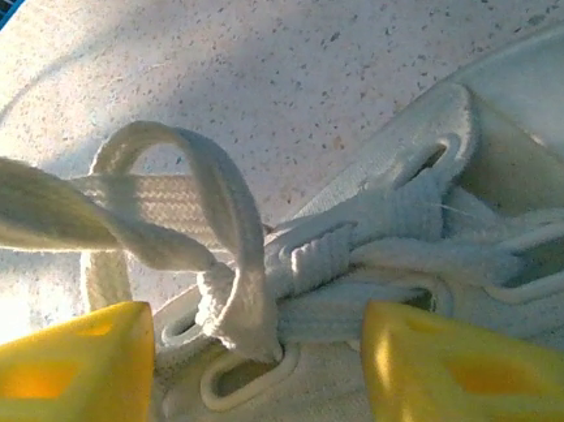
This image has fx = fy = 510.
Input: State whether the sneaker appears left or right of the gripper.
Output: right
Input: quick check: the knot seen at 318,262 left or right of the tool tip
Output: right
Input: Determine the vertical component, in the gripper camera image, of the sneaker's offset from the gripper's pointing line.
Output: up by 0.6 cm
Input: What's the distance from my viewpoint to the sneaker?
Output: 11.4 cm
Input: how much further does the gripper need to advance to be level with the knot seen at 318,262
Output: 2.2 cm
